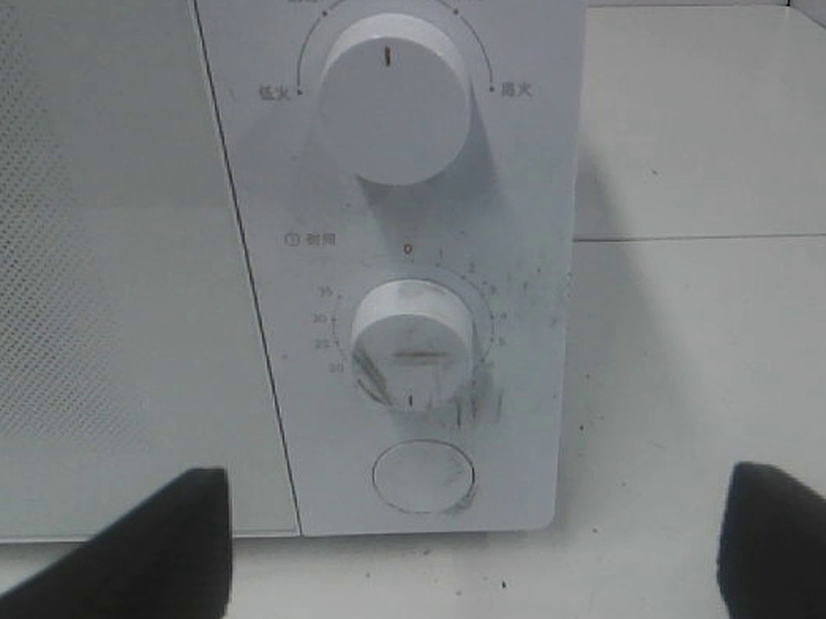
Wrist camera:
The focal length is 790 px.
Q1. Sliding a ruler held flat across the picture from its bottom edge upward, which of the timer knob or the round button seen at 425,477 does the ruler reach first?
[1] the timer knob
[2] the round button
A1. [2] the round button

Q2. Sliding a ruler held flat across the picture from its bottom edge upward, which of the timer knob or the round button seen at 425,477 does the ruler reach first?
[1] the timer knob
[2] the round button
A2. [2] the round button

